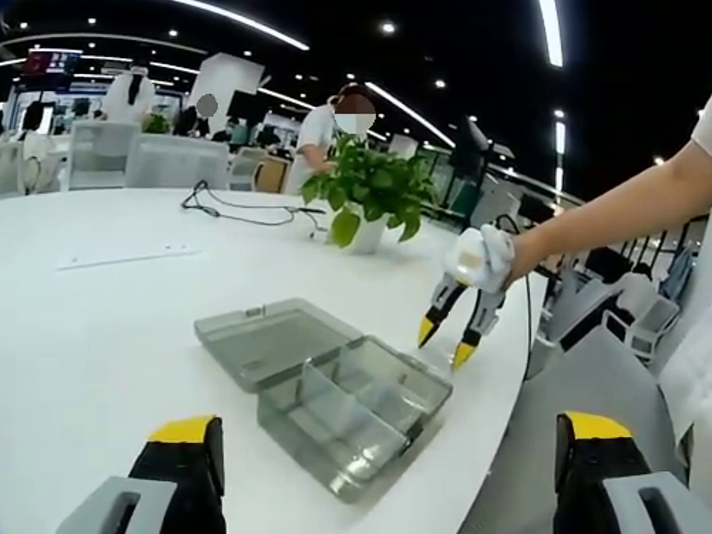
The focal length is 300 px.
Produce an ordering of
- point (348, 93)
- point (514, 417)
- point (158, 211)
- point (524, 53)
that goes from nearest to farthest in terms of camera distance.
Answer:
point (514, 417), point (158, 211), point (348, 93), point (524, 53)

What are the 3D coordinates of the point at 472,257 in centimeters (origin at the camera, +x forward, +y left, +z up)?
(31.9, -13.0, 1.2)

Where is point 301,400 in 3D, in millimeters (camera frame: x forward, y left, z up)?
(266, 55, -127)

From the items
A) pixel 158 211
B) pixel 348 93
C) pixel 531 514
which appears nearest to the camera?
pixel 531 514

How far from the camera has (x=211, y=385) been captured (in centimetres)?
25.0

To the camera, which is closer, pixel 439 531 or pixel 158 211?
pixel 439 531

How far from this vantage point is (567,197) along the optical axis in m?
4.73

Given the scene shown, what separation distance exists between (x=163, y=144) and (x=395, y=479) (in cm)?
126.4

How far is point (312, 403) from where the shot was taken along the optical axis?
10.30 inches

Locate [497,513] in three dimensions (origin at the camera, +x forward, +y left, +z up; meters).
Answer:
(0.172, -0.118, -0.214)

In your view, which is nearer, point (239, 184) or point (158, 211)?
point (158, 211)

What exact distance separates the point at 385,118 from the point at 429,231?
14.939ft

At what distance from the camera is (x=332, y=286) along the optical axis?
1.810ft

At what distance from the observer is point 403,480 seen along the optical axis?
20.5 cm

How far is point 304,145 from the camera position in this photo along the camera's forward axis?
1.57m

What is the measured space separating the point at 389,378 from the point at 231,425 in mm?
181

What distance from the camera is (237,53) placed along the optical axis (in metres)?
4.22

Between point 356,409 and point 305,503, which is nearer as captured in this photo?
point 305,503

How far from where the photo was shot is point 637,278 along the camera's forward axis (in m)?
1.65

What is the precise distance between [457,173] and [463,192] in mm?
154

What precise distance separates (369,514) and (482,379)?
281 millimetres

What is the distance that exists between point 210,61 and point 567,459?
6.27 m

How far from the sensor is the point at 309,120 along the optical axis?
1.60 meters
